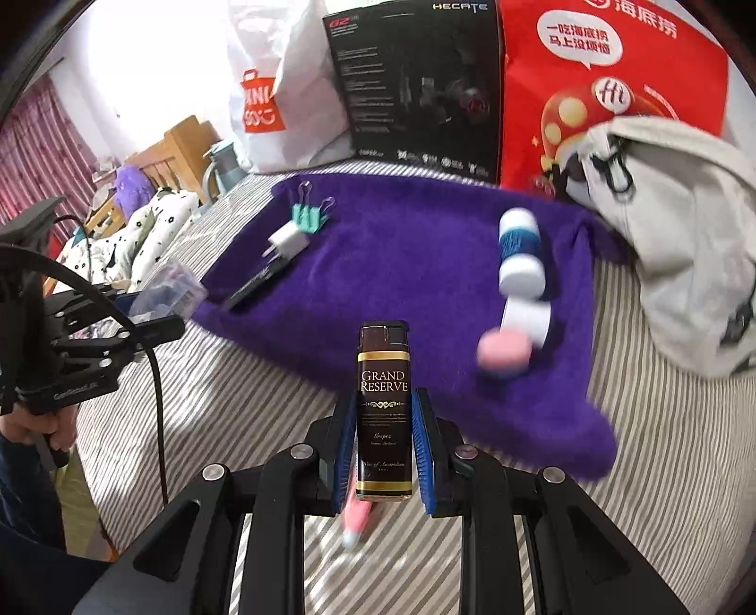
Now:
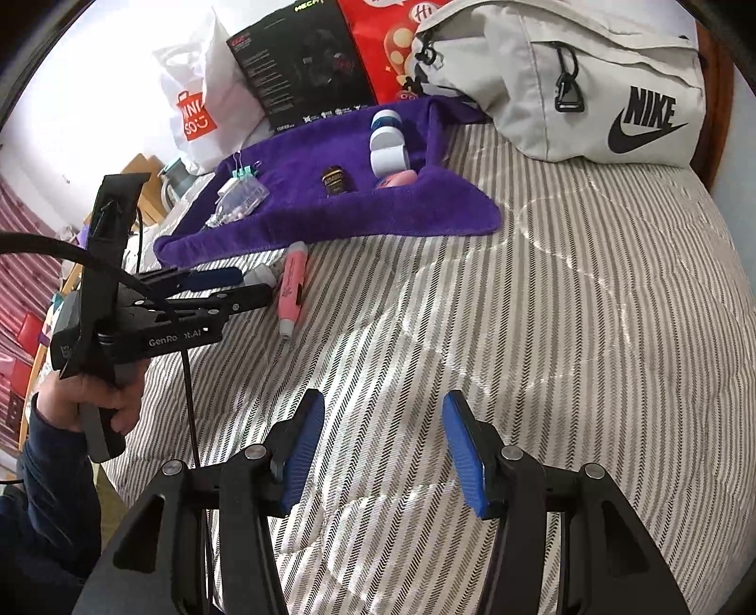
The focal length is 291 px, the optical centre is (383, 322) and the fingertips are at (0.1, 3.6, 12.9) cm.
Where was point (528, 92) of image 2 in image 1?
[709, 307]
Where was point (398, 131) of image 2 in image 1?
[540, 264]
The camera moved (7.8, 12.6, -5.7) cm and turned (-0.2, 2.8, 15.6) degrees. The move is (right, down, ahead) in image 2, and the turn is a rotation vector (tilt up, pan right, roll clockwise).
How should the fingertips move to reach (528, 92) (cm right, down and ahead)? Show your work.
Match in image 1: (709, 307)
Lens distortion: too large to triangulate
Depth by eye ≈ 16.6 cm
Right of the camera ≈ 12.3 cm
Down from the camera ≈ -19.6 cm
Offset = (right, down, depth) − fingertips = (12.3, -19.6, 16.6) − (0.1, 3.6, 12.9) = (12.2, -23.2, 3.7) cm
If I closed now, would that point be between the fingertips? no
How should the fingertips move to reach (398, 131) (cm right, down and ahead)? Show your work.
Match in image 1: (540, 264)
Lens distortion: too large to triangulate
Depth by eye ≈ 25.0 cm
Right of the camera ≈ 1.5 cm
Down from the camera ≈ -19.4 cm
Offset = (right, down, depth) − fingertips = (1.5, -19.4, 25.0) − (0.1, 3.6, 12.9) = (1.4, -23.0, 12.1) cm
If I closed now, would that point be between the fingertips? no
